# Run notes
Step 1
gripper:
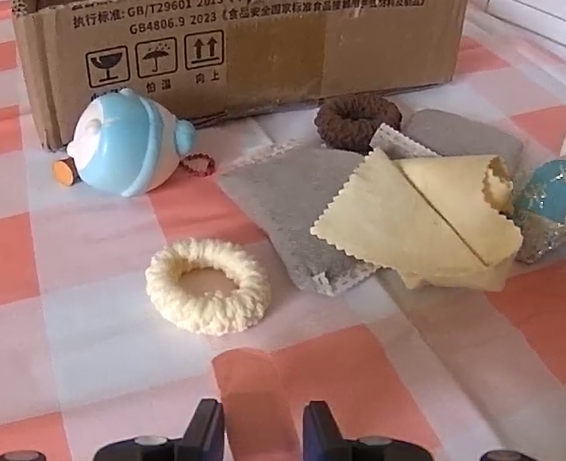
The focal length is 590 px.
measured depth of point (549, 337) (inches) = 8.4
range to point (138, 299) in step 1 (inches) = 8.7
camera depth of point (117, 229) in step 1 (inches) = 9.9
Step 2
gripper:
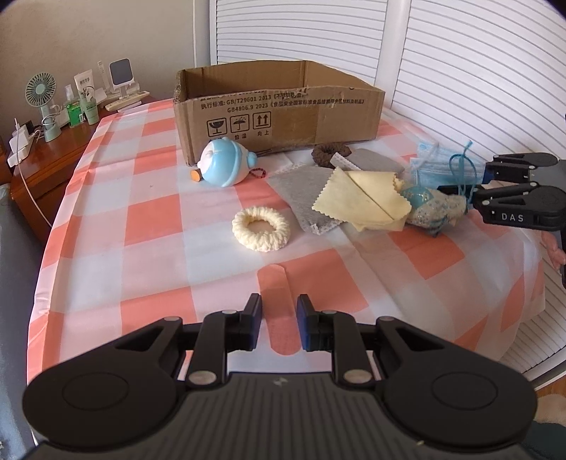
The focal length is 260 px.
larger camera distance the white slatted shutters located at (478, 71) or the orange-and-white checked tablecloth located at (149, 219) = white slatted shutters
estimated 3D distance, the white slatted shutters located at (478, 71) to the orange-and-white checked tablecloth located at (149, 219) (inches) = 22.5
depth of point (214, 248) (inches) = 8.0
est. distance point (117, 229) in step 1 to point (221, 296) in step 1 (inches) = 2.8
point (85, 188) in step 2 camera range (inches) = 9.7
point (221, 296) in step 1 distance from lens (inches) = 8.2
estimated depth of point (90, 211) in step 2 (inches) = 8.8
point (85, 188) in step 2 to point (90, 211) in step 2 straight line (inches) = 2.0
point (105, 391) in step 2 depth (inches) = 1.8
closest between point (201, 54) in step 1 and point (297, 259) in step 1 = point (297, 259) in step 1
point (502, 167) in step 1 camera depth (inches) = 8.8
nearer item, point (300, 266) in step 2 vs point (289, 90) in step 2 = point (300, 266) in step 2
